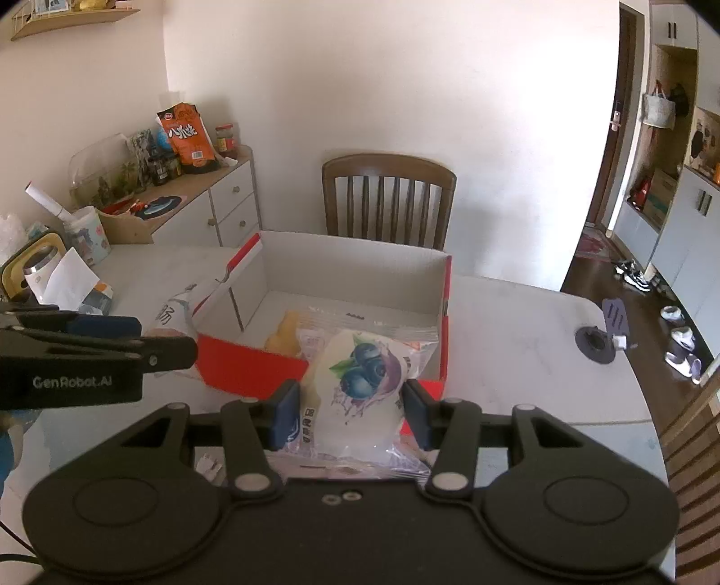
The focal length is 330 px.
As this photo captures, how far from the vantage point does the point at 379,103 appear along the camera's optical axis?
3.071 ft

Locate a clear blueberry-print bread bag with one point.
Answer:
(356, 387)

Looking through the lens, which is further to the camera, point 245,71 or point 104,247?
point 245,71

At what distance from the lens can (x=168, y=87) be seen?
3.107 feet

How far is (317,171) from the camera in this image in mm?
1134

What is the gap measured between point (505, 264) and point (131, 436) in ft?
4.449

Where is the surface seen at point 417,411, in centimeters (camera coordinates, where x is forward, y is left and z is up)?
(10.8, -2.1, -3.5)

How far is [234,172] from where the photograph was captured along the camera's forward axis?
1.020 m

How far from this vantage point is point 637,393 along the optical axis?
0.356 meters

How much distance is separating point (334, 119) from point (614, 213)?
2.565 m

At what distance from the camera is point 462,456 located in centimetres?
6.5

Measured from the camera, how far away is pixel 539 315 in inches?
19.17

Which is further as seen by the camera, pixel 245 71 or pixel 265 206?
pixel 265 206

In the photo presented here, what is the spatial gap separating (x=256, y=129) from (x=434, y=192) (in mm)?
675

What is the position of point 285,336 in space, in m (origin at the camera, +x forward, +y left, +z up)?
(0.398, 0.083, -0.034)

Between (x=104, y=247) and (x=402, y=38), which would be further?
(x=402, y=38)

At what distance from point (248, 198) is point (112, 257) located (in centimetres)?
61.2

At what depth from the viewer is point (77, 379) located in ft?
0.277
